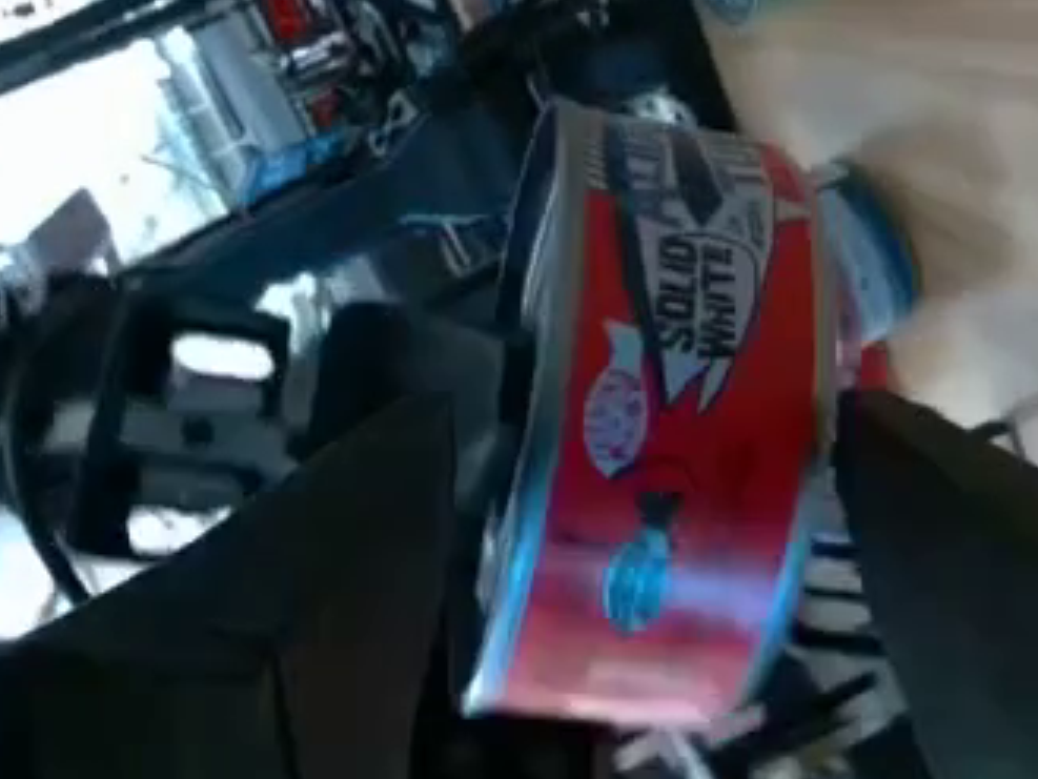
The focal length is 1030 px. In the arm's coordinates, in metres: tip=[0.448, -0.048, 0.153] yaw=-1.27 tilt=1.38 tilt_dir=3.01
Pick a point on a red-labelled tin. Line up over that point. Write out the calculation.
Red-labelled tin: at (667, 272)
Spot straight below the gripper: (659, 440)
Offset right in the picture ≈ -0.015 m
Offset up in the picture ≈ -0.006 m (measured parallel to the ground, though from here the point appears above the landing spot)
Picture right, in the arm's axes = (cos(yaw), sin(yaw)) = (cos(-1.27), sin(-1.27)) = (0.296, -0.955)
Picture up, in the arm's axes = (-sin(yaw), cos(yaw)) = (0.955, 0.296)
Move = offset right · picture right + offset up · picture up = -0.015 · (0.296, -0.955) + (-0.006) · (0.955, 0.296) = (-0.010, 0.013) m
Goal = tip + move = (0.448, -0.048) + (-0.010, 0.013) = (0.438, -0.035) m
Distance to move = √((-0.010)² + 0.013²) = 0.016 m
Lined up already (within 0.02 m)? 0.016 < 0.02, so yes
